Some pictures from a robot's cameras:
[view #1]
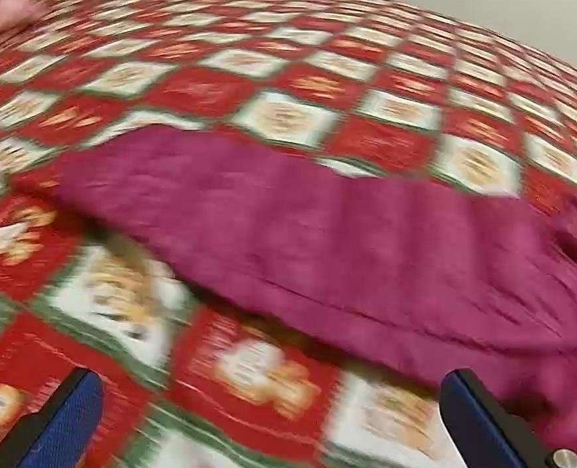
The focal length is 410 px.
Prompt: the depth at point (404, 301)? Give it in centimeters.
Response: 20

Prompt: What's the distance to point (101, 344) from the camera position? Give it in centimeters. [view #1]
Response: 18

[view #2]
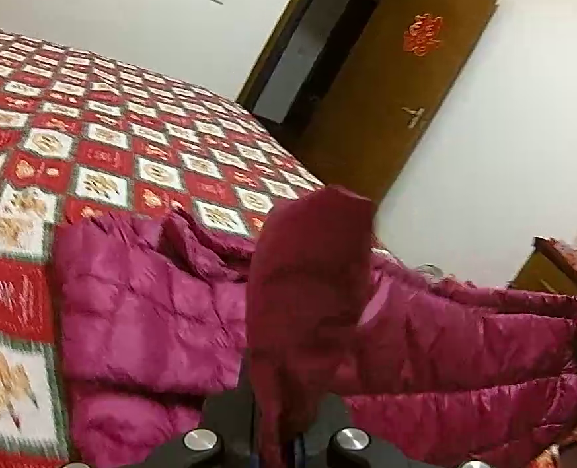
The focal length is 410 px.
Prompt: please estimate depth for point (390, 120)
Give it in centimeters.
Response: 239

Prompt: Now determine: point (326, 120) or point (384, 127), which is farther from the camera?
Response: point (326, 120)

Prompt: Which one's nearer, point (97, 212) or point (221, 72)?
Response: point (97, 212)

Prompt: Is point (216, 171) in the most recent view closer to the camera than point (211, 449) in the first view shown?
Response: No.

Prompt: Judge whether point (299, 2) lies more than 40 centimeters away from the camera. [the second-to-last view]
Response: Yes.

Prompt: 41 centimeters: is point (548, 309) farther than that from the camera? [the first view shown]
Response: No.

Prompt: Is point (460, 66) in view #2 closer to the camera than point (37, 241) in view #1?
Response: No.

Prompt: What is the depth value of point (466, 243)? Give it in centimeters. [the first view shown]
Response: 23

